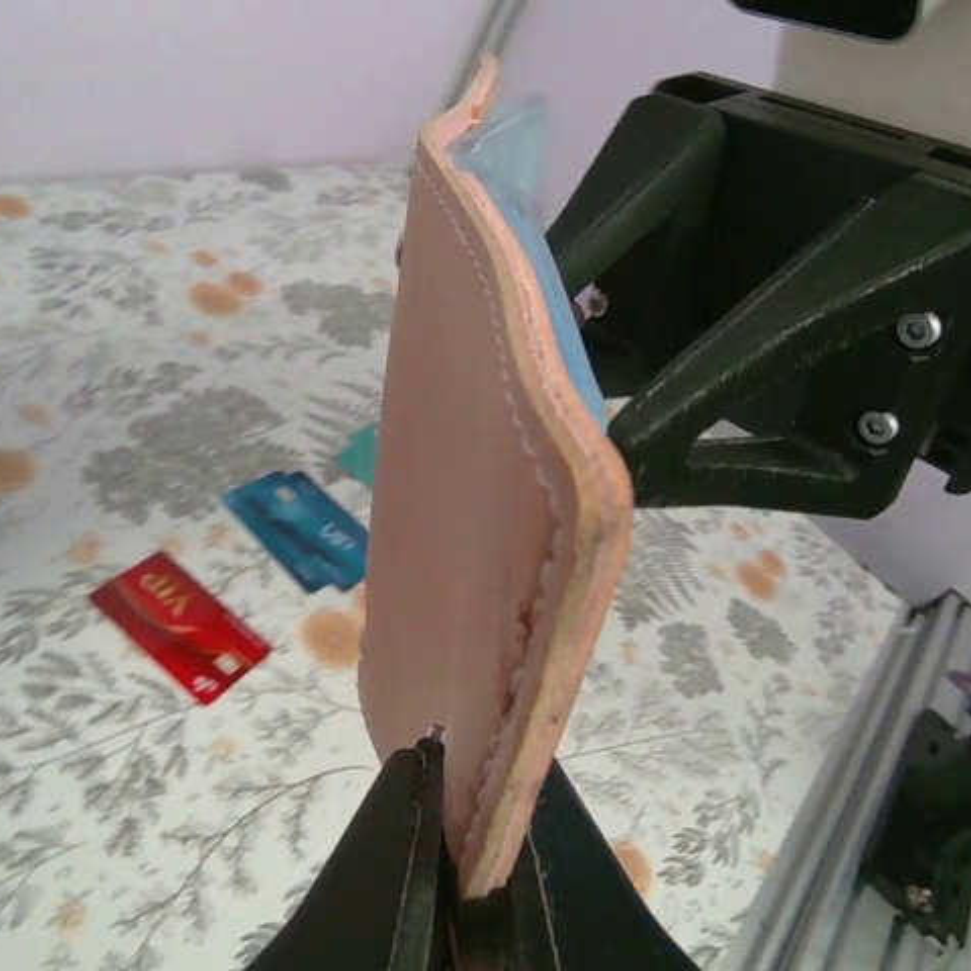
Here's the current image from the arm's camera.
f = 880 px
I'd like the real length of the red card, please.
Approximately 8.4 cm.

Could you tell me the width of the red card?
Approximately 4.7 cm.

